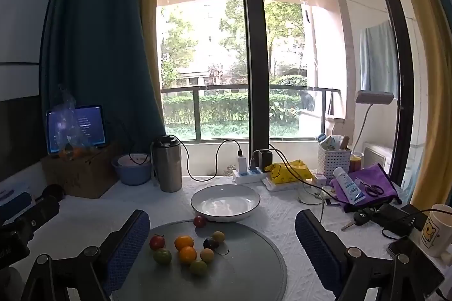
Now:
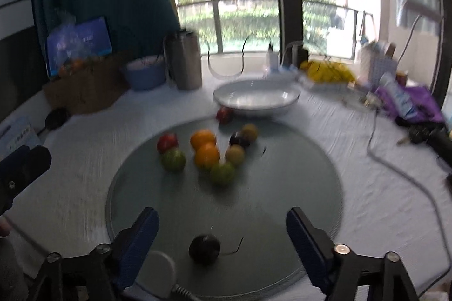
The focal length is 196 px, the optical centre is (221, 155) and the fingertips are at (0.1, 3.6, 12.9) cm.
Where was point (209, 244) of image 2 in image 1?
out of view
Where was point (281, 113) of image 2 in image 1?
[244, 218]
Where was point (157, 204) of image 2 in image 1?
[152, 286]
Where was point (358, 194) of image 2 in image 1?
[299, 276]
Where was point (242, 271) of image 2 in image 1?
out of view
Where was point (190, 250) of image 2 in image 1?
out of view
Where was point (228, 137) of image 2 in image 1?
[202, 240]
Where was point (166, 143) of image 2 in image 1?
[156, 243]
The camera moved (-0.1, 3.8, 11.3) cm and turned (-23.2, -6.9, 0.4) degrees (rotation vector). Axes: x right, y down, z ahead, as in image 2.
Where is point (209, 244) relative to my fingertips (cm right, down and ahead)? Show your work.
Match in image 1: out of view, so can't triangulate
Depth ≈ 15.2 cm
Right of the camera ≈ -1.0 cm
Down from the camera ≈ 7.5 cm
From the fingertips = (right, down, depth) − fingertips = (-1.0, 7.5, 15.2) − (0.1, 3.6, 12.9) = (-1.1, 3.9, 2.3) cm
If I closed now, would that point be between the fingertips? no
